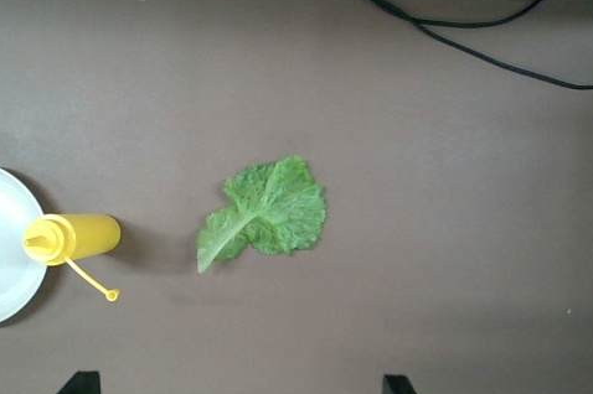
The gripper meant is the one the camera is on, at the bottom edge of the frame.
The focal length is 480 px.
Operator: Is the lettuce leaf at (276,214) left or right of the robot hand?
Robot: Right
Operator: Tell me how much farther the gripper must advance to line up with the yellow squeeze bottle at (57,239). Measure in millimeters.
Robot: 270 millimeters
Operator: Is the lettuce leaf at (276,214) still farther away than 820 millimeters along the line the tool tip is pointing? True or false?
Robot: False
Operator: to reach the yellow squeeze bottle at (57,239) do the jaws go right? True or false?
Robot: False
